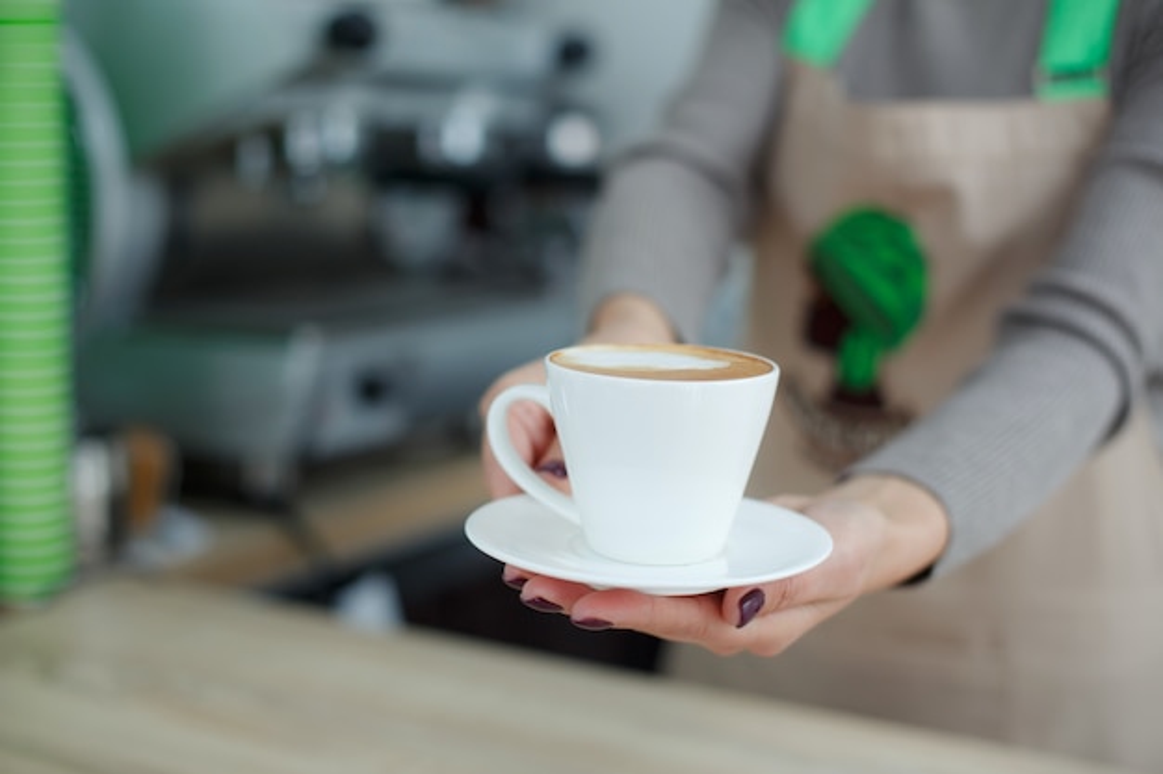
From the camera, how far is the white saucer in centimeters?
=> 84.2 cm.
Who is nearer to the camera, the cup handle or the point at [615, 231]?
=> The cup handle.
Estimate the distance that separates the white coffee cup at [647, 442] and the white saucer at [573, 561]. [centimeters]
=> 5.7 cm.
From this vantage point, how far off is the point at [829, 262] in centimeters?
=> 134.6 cm.
